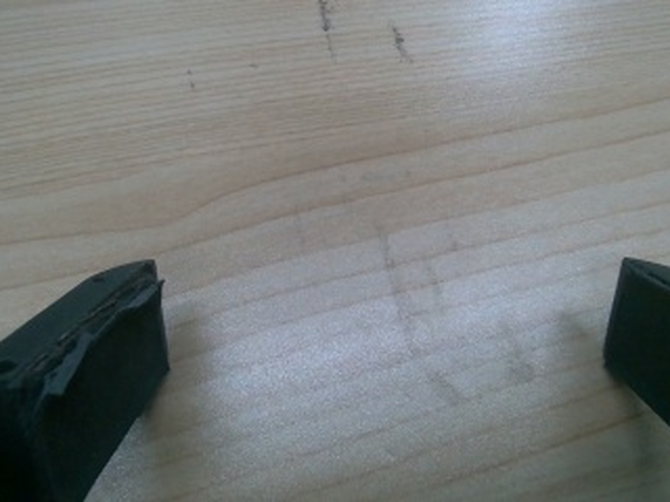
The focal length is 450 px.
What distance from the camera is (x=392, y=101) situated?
13.0 cm

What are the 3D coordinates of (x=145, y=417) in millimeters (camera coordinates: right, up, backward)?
(-39, -35, -94)

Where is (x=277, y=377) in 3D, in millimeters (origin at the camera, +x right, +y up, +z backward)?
(-13, -28, -99)

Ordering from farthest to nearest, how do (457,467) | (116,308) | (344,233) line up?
(344,233)
(457,467)
(116,308)

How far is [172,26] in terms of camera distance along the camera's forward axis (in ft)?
0.47

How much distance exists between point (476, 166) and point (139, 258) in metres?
0.09

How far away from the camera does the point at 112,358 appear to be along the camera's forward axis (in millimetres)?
69

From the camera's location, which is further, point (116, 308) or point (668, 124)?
point (668, 124)

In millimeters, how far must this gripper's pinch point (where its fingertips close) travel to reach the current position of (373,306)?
10

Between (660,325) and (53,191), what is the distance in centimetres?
13.7

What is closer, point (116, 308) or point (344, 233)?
point (116, 308)

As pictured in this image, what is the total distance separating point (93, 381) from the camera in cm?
6.5

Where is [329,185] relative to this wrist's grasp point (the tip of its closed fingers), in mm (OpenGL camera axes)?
(-12, 24, -6)

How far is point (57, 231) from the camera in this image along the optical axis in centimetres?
11.2

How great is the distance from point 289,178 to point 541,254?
0.07 m

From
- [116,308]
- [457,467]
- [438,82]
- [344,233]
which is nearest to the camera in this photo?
[116,308]

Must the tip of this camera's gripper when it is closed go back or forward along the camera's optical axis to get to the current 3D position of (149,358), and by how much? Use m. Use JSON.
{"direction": "back", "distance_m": 0.032}

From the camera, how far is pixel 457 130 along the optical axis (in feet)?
0.41

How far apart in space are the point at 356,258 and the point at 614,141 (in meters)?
0.08

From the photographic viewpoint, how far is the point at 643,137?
0.411 ft

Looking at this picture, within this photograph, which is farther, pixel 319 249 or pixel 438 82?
pixel 438 82

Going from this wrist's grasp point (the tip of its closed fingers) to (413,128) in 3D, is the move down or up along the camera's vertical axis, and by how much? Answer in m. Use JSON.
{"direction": "up", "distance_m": 0.041}

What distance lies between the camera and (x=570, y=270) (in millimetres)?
109

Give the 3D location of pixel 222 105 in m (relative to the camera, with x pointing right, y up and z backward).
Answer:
(-0.032, 0.042, -0.129)

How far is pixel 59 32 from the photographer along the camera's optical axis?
0.14 meters

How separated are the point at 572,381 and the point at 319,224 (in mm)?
68

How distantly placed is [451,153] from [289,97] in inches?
1.91
